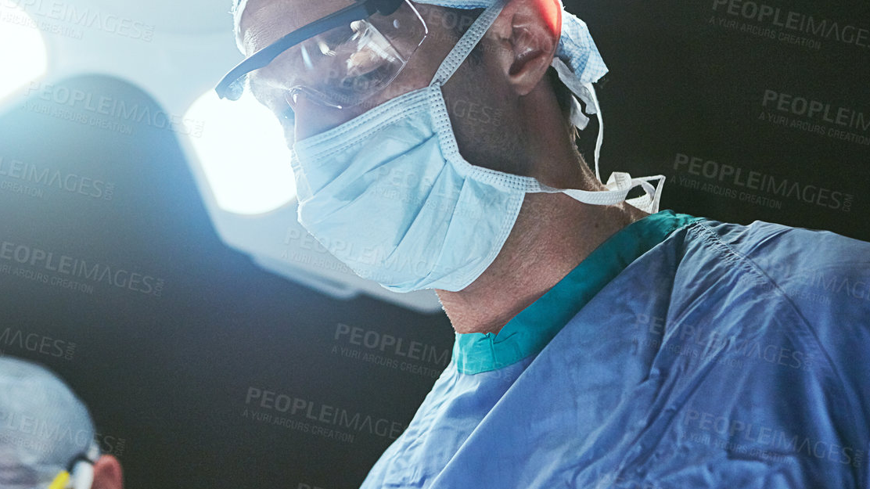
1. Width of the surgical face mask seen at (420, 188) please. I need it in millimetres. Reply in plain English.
To fit around the surgical face mask seen at (420, 188), the fingers should spread 169 mm.
